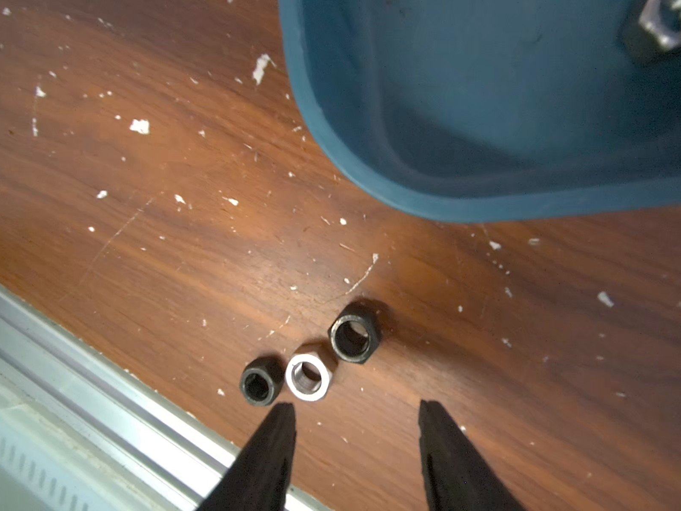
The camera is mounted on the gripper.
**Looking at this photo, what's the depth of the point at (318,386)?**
Looks like 15.2 centimeters.

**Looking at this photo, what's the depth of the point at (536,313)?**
Looks like 12.9 centimeters.

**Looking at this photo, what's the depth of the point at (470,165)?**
Looks like 13.0 centimeters.

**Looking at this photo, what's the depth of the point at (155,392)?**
Looks like 19.3 centimeters.

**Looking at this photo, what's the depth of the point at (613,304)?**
Looks like 12.2 centimeters.

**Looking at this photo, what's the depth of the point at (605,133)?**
Looks like 11.5 centimeters.

